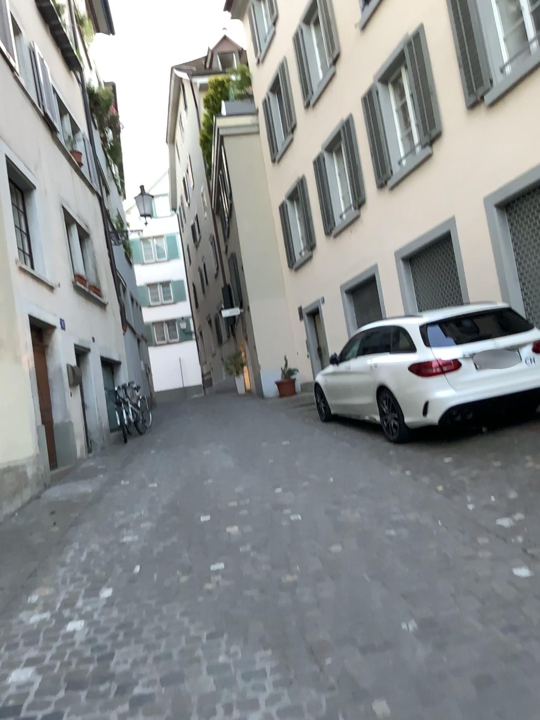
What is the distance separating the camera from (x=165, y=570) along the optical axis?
11.9 ft

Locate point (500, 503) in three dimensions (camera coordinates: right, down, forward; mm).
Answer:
(1552, 1012, 4023)

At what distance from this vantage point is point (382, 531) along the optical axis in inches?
151

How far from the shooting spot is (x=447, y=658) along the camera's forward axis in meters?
2.31

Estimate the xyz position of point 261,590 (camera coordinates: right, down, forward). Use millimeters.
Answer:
(-38, 1262, 3180)

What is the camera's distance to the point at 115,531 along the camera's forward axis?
4645 millimetres

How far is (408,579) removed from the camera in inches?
121

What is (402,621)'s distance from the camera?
265cm

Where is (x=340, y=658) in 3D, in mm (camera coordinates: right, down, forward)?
(288, 1231, 2418)

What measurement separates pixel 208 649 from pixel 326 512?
191 centimetres

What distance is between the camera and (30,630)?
306 centimetres

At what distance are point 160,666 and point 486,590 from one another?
5.00ft

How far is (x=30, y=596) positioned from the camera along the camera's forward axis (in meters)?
3.52

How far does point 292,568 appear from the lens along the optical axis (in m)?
3.44
